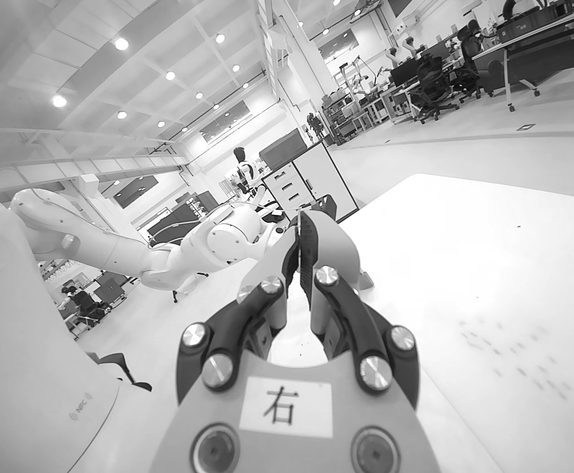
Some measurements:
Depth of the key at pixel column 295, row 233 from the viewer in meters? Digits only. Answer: 0.12
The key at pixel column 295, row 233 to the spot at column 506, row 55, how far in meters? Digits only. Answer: 3.61
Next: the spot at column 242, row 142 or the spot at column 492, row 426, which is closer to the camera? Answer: spot at column 492, row 426
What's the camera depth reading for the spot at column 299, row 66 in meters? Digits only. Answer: 4.83
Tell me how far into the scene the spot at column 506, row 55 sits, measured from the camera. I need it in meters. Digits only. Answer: 2.12
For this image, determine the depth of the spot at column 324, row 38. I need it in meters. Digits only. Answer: 5.97
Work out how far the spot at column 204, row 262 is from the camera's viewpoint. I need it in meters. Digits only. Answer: 0.43
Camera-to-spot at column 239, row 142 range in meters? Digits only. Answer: 6.24
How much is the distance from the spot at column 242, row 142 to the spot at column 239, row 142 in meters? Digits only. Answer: 0.10
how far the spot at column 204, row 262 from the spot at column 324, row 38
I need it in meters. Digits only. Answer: 7.94
